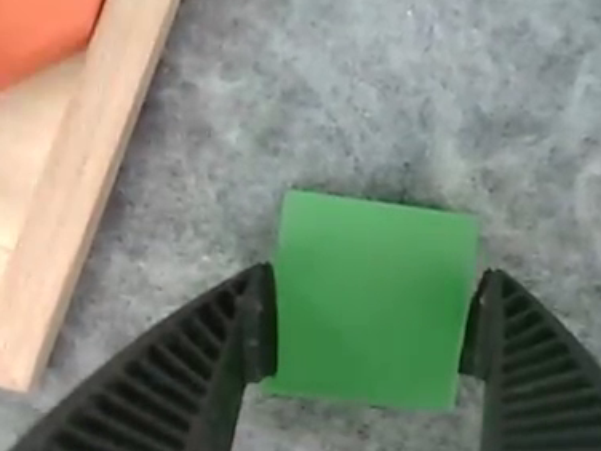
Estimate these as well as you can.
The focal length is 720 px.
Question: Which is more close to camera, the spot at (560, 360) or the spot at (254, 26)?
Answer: the spot at (560, 360)

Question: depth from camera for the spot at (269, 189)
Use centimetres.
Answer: 13.9 cm

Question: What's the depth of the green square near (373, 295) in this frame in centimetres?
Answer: 13.1 cm

